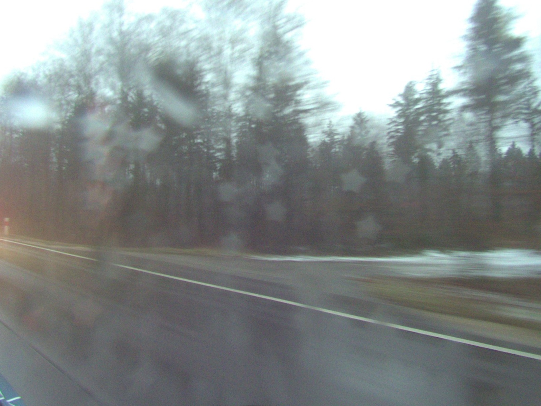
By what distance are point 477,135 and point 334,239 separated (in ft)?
25.7

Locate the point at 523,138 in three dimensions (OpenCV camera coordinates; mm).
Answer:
(6811, -1699, 9447)

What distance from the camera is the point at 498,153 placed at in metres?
9.31

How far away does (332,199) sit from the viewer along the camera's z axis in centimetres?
1919

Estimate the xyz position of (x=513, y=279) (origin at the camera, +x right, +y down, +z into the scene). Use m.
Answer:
(7.74, 2.36, 11.18)

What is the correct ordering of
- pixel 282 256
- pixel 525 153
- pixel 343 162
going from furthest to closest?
pixel 343 162
pixel 282 256
pixel 525 153

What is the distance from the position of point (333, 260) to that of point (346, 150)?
7.77 metres

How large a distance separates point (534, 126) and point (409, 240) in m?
13.1

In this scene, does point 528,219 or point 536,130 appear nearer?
point 536,130

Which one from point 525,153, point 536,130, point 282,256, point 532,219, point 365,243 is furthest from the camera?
point 365,243

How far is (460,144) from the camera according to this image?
9.39 m

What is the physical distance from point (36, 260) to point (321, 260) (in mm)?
10184

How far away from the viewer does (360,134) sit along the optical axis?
18.1m

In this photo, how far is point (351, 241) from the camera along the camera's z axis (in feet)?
58.2

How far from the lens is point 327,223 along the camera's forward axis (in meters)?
17.8

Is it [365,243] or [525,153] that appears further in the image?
[365,243]

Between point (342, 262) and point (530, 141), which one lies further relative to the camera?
point (342, 262)

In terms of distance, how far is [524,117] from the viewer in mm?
8857

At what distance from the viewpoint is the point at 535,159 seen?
908 cm

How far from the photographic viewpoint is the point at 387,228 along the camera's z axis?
23.0 meters

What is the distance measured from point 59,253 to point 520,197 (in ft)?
48.1

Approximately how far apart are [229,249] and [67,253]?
636cm

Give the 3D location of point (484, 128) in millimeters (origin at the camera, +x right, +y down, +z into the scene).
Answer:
(6235, -2111, 10143)
